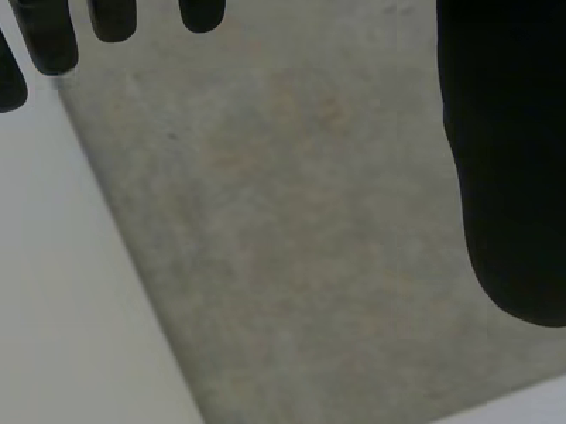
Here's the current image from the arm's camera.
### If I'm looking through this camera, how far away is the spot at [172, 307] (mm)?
Approximately 724 millimetres.

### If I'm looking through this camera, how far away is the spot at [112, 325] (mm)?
Approximately 596 millimetres.

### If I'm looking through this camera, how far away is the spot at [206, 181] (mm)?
Approximately 717 millimetres.

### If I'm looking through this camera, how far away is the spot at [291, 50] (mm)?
Approximately 706 millimetres.

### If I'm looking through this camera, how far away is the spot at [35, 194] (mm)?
Approximately 562 millimetres.

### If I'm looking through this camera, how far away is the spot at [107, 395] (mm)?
Approximately 530 millimetres.

